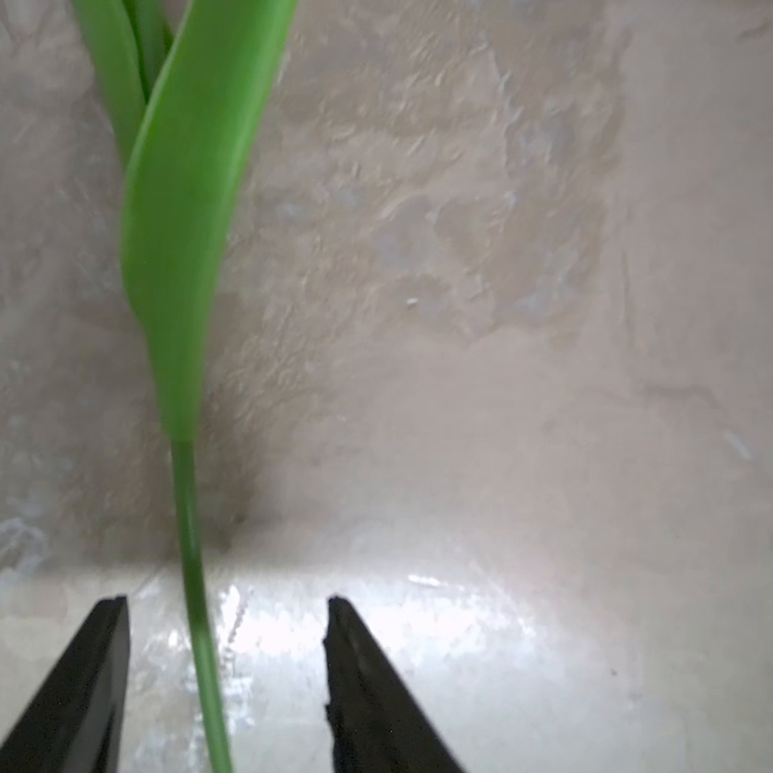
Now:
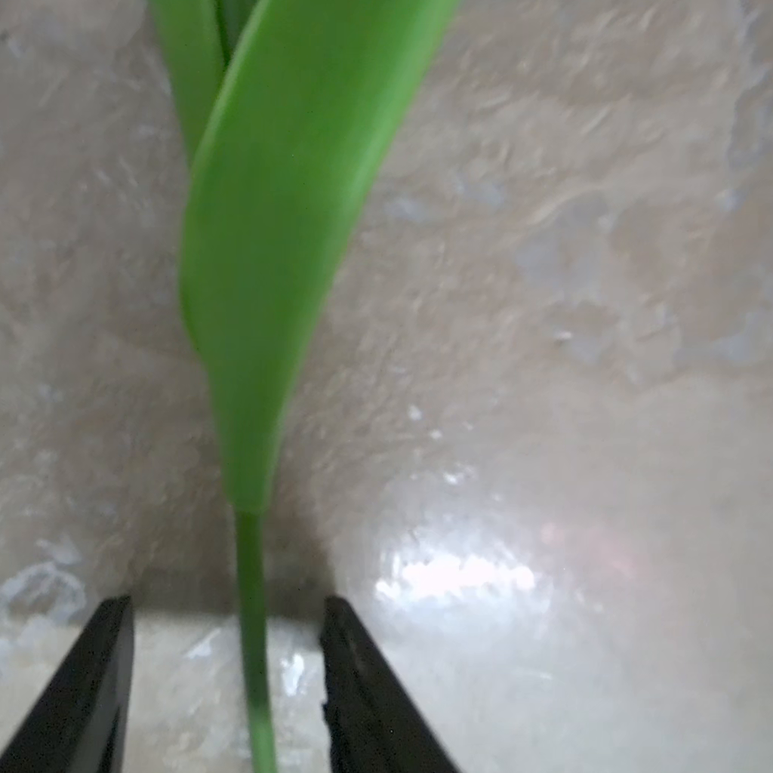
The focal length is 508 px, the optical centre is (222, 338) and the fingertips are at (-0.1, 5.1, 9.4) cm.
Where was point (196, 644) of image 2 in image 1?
[146, 584]
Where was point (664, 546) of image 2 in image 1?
[509, 463]
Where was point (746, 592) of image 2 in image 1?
[574, 498]
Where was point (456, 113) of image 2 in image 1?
[319, 142]
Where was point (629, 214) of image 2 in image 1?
[446, 210]
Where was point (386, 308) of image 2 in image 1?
[281, 285]
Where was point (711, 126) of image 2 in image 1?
[492, 148]
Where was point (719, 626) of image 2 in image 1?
[559, 528]
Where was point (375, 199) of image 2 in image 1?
[267, 204]
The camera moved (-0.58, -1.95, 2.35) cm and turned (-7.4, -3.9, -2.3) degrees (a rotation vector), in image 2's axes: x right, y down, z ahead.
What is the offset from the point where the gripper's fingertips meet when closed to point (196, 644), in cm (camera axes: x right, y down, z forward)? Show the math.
In image 1: (146, 584)
Lens distortion: small
Corrected for the turn = (146, 584) rotated by (7.4, 3.9, 2.3) degrees = (176, 503)
Parallax in y = 503 - 644 = -141 px
Pixels from centre = 503 - 338 = 165 px
Depth = (focal length × move down - pixels from centre × move ahead) / parallax = (508 × (-1.95) - 165 × 2.35) / (-141) = (-990.6 - 387.75) / (-141) = -1378.35 / (-141) = 9.8 cm
Right of the camera ≈ -0.5 cm
Down from the camera ≈ 5.5 cm
Offset = (right, down, depth) - fingertips = (-0.5, 5.5, 9.8) - (-0.1, 5.1, 9.4) = (-0.4, 0.4, 0.4) cm
Between the fingers? yes
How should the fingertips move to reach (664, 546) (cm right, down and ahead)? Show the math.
In image 1: (509, 463)
Lens distortion: small
Corrected for the turn = (509, 463) rotated by (7.4, 3.9, 2.3) degrees = (544, 411)
Parallax in y = 411 - 546 = -135 px
Pixels from centre = 411 - 338 = 73 px
Depth = (focal length × move down - pixels from centre × move ahead) / parallax = (508 × (-1.95) - 73 × 2.35) / (-135) = (-990.6 - 171.55) / (-135) = -1162.15 / (-135) = 8.6 cm
Right of the camera ≈ 7.5 cm
Down from the camera ≈ 3.3 cm
Offset = (right, down, depth) - fingertips = (7.5, 3.3, 8.6) - (-0.1, 5.1, 9.4) = (7.6, -1.8, -0.8) cm
Between the fingers? no
